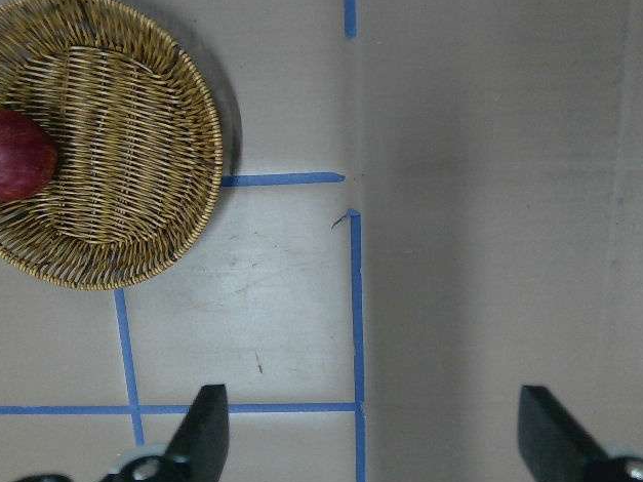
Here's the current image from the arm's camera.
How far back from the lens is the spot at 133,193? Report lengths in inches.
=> It's about 17.5 in away.
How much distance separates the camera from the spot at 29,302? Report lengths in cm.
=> About 48.0 cm from the camera.
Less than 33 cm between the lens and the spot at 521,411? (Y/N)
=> Y.
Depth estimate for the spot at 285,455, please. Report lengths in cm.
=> Close to 50.5 cm.
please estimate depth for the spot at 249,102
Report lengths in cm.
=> 42.8 cm or so.
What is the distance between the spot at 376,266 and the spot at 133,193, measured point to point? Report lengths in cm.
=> I'd say 23.9 cm.
